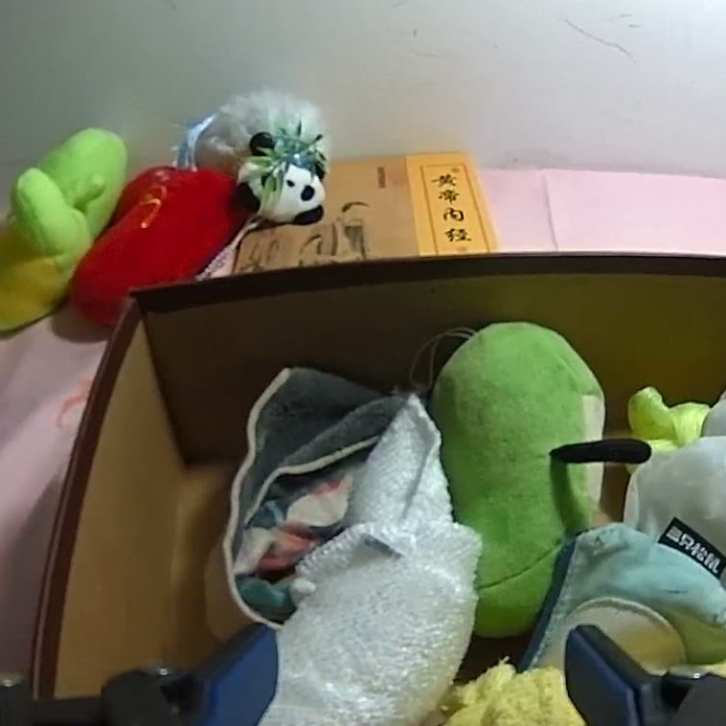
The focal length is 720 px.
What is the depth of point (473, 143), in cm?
55.9
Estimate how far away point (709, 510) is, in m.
0.263
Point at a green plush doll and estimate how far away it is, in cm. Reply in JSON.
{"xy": [515, 392], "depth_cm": 27.9}
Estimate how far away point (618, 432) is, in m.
0.366
